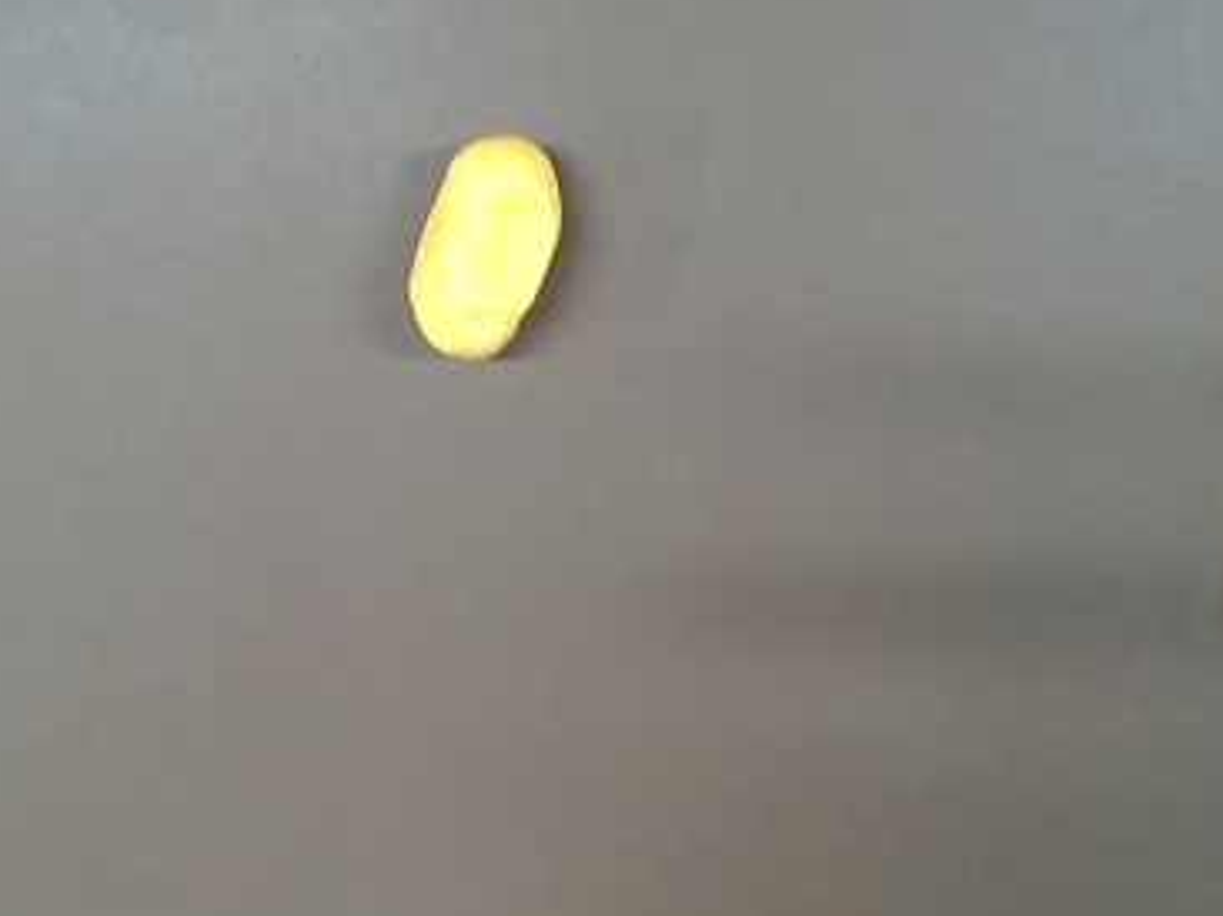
Question: how big is the smooth oblong yellow potato lengthwise
Use meters. Format: JSON
Answer: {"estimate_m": 0.092}

Question: Any idea how wide the smooth oblong yellow potato is (meters)? Format: JSON
Answer: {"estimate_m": 0.052}

Question: Tell me the distance between the camera and the smooth oblong yellow potato. Use meters. Format: JSON
Answer: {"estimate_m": 0.523}

